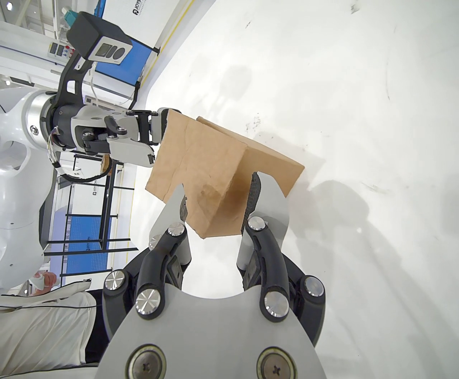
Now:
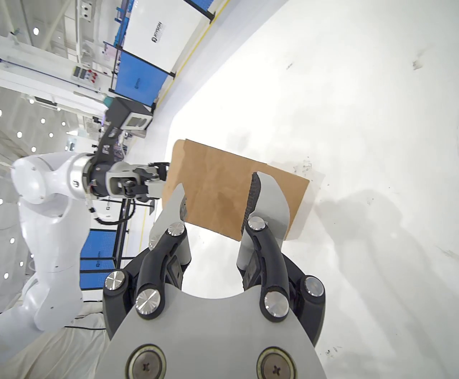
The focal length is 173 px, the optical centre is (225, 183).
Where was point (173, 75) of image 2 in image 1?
[157, 51]
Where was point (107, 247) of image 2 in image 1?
[94, 231]
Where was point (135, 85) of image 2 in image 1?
hidden
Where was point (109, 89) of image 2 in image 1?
hidden
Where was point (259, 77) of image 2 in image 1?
[226, 40]
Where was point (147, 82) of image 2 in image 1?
[129, 58]
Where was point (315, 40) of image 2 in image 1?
out of view
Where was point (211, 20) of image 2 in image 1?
out of view
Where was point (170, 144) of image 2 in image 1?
hidden
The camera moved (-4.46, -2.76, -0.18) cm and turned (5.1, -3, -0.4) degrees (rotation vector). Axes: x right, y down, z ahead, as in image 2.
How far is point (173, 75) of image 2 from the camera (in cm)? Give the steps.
In image 1: (157, 51)
Lens distortion: too large to triangulate
Depth ≈ 329.9 cm
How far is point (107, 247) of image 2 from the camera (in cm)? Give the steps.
In image 1: (94, 231)
Lens distortion: small
With the camera's turn undone = (94, 231) rotated by (-5.1, 3, 0.4) degrees = (104, 245)
Shift in x = 104 - 107 = -3 px, too small to triangulate
Depth ≈ 364.4 cm
